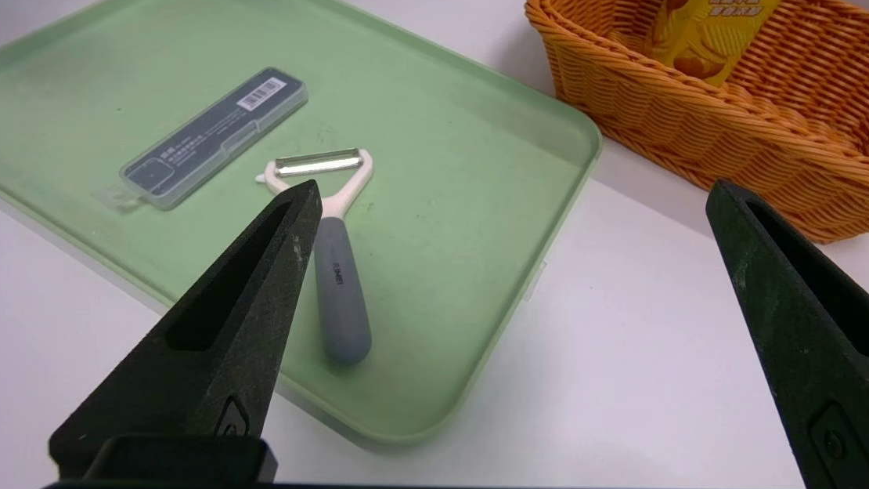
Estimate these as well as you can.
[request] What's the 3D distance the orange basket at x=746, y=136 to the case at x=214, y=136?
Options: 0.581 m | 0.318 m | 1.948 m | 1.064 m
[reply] 0.318 m
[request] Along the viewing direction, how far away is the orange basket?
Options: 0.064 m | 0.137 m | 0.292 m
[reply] 0.292 m
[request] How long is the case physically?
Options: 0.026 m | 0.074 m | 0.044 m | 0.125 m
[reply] 0.125 m
